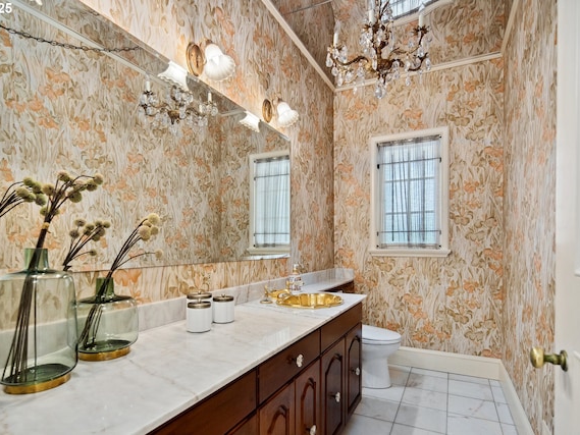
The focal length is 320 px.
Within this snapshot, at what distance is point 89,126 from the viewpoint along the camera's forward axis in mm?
1166

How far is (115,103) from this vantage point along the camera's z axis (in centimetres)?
127

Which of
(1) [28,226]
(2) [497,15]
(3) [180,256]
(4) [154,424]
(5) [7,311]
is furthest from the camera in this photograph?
(2) [497,15]

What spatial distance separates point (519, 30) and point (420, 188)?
1431mm

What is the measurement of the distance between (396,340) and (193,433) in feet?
7.11

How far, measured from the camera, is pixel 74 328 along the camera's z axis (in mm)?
885

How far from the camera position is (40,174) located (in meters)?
1.02

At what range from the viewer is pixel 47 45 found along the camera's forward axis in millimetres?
1046

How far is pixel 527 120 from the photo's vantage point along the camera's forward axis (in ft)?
6.40

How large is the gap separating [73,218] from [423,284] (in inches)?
116

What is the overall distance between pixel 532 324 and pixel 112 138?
2.26 m

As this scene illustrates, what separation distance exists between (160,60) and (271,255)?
1.40m

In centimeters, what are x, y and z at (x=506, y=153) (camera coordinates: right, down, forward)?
(185, -55, 273)

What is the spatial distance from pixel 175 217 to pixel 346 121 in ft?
8.37

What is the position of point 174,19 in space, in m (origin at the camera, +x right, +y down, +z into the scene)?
(-0.56, -0.96, 1.55)

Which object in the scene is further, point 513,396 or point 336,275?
point 336,275

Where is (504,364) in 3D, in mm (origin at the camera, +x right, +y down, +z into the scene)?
(1801, 1235, 2680)

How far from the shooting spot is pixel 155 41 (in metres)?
1.45

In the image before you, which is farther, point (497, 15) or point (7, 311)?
point (497, 15)

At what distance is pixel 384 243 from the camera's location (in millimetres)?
3325

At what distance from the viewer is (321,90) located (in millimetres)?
3296

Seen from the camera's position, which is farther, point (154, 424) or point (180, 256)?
point (180, 256)

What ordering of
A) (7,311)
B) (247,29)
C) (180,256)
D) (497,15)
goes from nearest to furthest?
(7,311)
(180,256)
(247,29)
(497,15)
